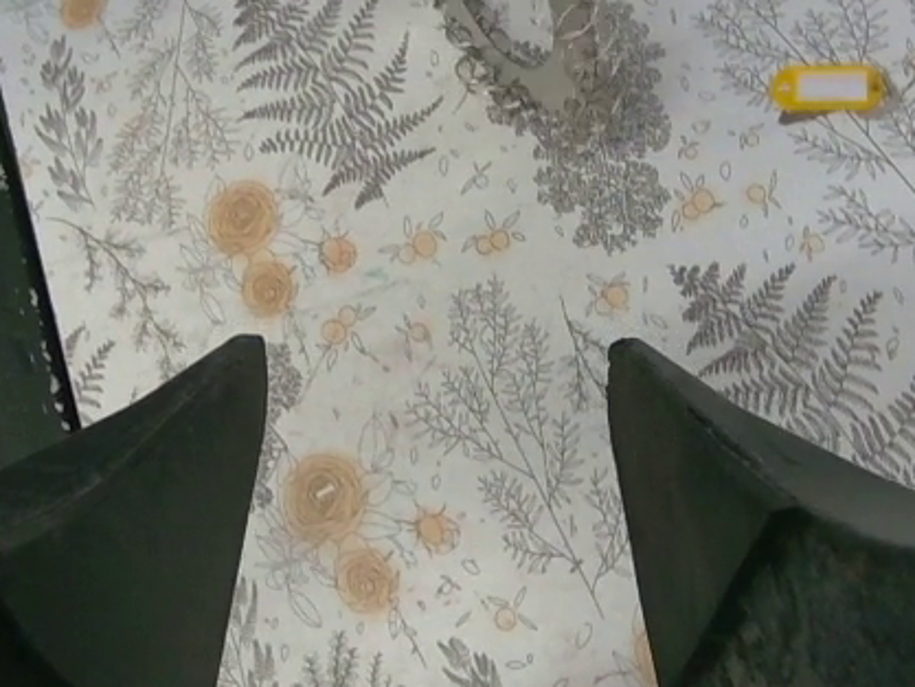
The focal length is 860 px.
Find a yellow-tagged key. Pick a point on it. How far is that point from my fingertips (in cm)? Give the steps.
Where the fingertips would meet: at (436, 359), depth ≈ 14.9 cm
Yellow-tagged key: at (806, 88), depth ≈ 39.8 cm
Forward = object depth − fingertip depth = 39.8 − 14.9 = 24.9 cm
Right of the fingertips ≈ 17.1 cm
Down from the fingertips ≈ -9.4 cm
Distance = √(forward² + right² + down²) = √(24.9² + 17.1² + (-9.4)²) = 31.6 cm
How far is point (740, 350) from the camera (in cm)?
37.8
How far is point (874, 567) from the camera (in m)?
0.06
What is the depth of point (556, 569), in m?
0.37
